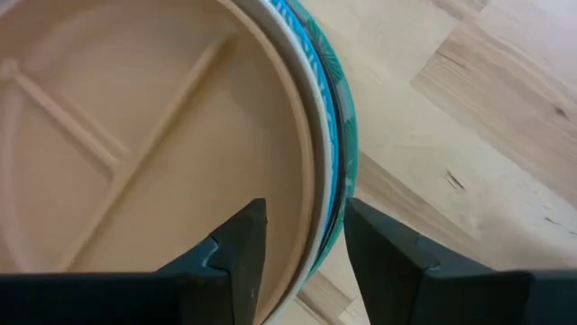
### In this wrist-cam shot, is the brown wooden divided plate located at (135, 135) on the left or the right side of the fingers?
Going by the photo, left.

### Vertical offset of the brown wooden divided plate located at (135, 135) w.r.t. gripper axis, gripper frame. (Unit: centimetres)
You need 0.7 cm up.

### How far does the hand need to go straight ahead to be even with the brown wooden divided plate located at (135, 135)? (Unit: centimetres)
7.6 cm ahead.

